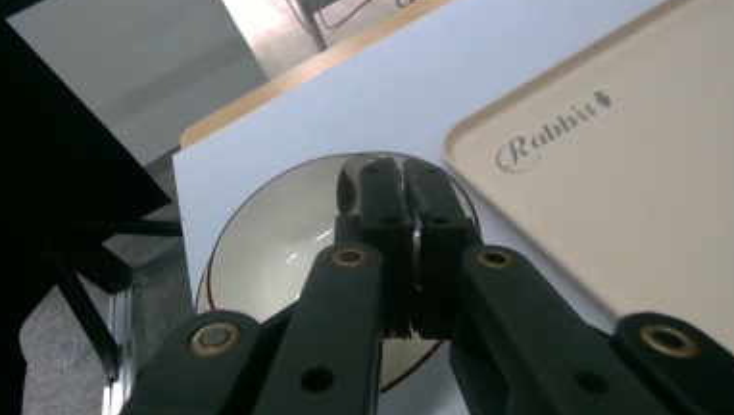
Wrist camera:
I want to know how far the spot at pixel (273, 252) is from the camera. It's about 24.6 cm away.
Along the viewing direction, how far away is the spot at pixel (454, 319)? About 8.7 cm.
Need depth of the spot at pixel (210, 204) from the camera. About 38.2 cm.
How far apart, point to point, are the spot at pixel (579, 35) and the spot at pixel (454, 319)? About 37.6 cm apart.
